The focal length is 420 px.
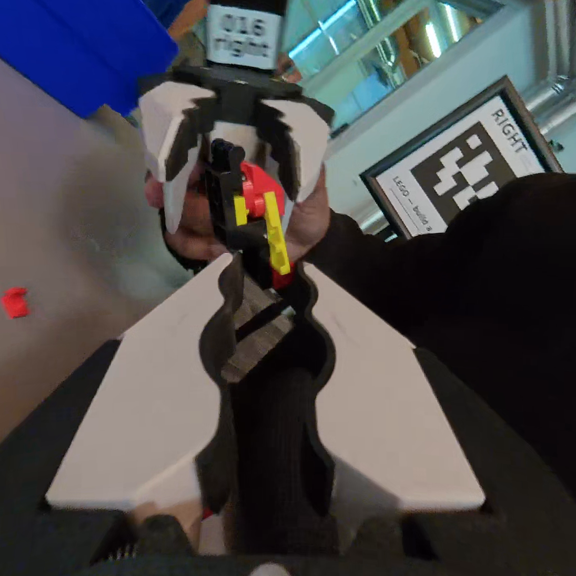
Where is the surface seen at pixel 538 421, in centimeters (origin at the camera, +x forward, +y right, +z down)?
(22.1, 13.0, 7.1)

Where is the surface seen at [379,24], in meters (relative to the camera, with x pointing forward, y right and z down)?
(3.675, 0.767, -2.186)

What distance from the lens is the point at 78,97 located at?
0.34 meters

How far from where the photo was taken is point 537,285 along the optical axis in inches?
10.78

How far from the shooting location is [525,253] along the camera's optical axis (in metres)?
0.30

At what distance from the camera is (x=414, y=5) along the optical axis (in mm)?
3632

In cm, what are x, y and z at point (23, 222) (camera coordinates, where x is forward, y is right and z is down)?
(21.7, -13.6, -3.2)

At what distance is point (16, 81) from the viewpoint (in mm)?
300

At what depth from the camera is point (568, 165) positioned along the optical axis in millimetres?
2765

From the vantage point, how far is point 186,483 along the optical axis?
66 mm

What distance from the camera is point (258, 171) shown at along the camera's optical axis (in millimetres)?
126

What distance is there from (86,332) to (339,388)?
0.543 ft

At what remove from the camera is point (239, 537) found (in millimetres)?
212
